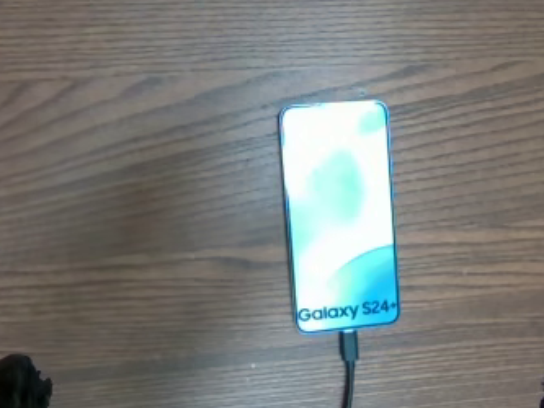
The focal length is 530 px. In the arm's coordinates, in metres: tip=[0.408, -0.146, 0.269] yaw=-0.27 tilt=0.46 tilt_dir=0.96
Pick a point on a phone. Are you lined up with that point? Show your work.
Phone: pixel (337, 167)
Spot straight below the gripper: (234, 237)
Gap right in the picture ~ 0.069 m
Gap up in the picture ~ 0.049 m
Picture right, in the arm's axes = (cos(yaw), sin(yaw)) = (cos(-0.27), sin(-0.27)) = (0.964, -0.267)
Picture up, in the arm's axes = (-sin(yaw), cos(yaw)) = (0.267, 0.964)
Move = gap right * picture right + gap up * picture up = 0.069 * (0.964, -0.267) + 0.049 * (0.267, 0.964) = (0.080, 0.029) m
Target = tip + move = (0.408, -0.146) + (0.080, 0.029) = (0.488, -0.117) m
Length of the move = sqrt(0.080**2 + 0.029**2) = 0.085 m
Lined up (within 0.02 m)? 0.085 >= 0.02, so no
